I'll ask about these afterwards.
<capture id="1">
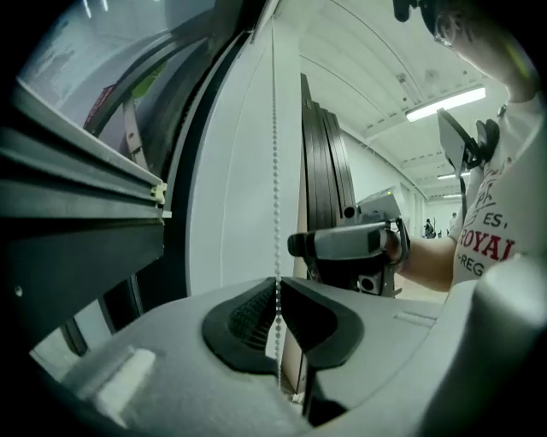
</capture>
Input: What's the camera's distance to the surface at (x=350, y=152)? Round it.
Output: 187 centimeters
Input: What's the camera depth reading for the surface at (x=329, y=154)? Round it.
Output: 57 centimeters
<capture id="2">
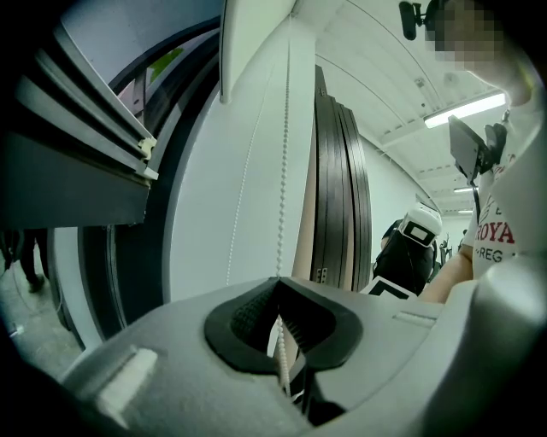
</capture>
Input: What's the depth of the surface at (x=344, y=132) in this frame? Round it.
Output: 56 centimeters
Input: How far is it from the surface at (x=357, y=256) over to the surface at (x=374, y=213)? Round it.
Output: 189 centimeters
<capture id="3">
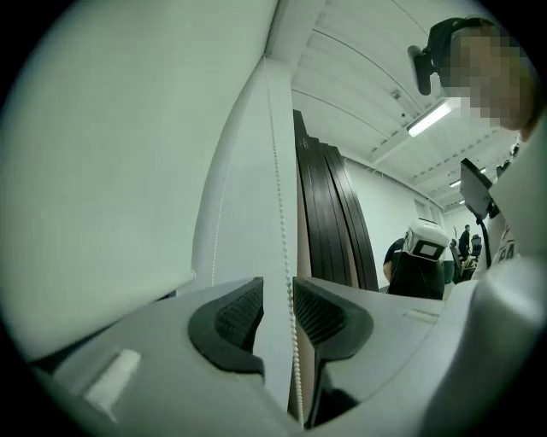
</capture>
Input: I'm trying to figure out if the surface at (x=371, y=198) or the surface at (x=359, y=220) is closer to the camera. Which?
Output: the surface at (x=359, y=220)
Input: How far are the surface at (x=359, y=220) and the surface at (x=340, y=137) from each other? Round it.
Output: 181 centimeters
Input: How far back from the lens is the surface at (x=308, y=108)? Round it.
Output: 133 centimeters
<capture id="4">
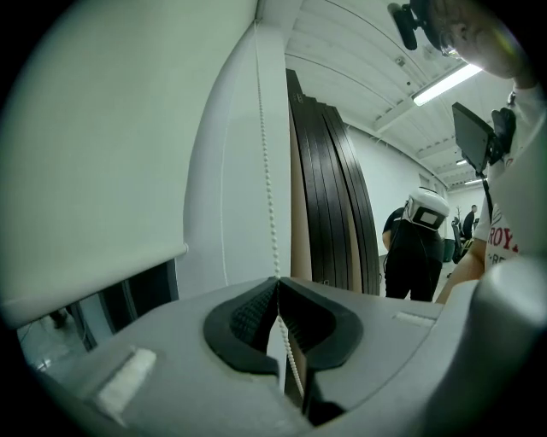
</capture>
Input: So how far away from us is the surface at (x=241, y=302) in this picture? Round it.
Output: 7 centimeters
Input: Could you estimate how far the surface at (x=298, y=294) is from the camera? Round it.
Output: 8 centimeters
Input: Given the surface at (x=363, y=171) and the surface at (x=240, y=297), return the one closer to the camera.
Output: the surface at (x=240, y=297)
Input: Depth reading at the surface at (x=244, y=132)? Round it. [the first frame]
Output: 27 centimeters
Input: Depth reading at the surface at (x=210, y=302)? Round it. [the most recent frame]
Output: 6 centimeters
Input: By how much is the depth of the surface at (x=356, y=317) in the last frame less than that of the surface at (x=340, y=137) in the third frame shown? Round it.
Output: 163 centimeters
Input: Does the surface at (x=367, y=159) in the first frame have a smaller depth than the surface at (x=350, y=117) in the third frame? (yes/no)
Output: no
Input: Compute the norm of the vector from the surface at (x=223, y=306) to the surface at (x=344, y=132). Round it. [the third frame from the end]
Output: 80 centimeters
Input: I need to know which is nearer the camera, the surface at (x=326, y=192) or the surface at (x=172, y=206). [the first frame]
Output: the surface at (x=172, y=206)
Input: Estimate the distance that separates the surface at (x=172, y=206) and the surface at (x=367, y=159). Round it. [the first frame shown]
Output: 294 centimeters
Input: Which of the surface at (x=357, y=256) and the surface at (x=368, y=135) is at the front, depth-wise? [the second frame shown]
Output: the surface at (x=357, y=256)
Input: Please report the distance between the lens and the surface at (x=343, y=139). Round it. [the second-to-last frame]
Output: 172 centimeters
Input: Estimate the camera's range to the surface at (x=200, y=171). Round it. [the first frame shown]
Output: 24 centimeters
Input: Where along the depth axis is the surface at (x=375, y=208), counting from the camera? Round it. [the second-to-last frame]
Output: 184 centimeters
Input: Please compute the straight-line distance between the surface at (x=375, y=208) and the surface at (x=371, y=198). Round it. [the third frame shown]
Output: 17 centimeters
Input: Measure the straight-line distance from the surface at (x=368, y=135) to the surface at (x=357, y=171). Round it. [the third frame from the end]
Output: 206 centimeters
